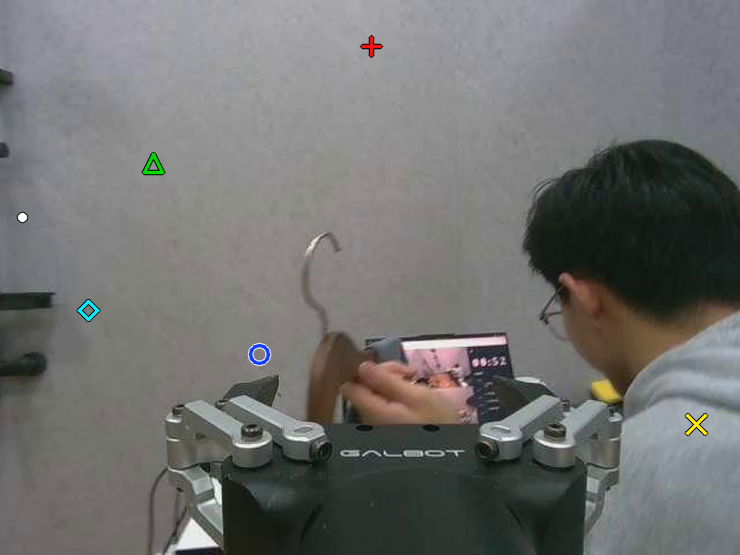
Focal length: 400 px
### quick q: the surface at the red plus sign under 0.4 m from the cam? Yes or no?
no

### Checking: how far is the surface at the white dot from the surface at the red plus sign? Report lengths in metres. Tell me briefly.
Roughly 0.946 m.

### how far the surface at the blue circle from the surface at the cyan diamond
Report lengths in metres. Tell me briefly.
0.418 m

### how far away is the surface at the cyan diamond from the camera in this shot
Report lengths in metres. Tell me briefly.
0.949 m.

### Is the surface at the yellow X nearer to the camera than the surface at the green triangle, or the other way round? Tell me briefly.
the surface at the yellow X

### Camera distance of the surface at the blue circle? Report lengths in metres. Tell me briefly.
Roughly 0.993 m.

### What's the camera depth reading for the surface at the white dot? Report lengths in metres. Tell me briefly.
Roughly 0.934 m from the viewpoint.

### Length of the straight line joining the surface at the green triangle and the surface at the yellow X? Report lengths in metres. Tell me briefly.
It's about 1.087 m.

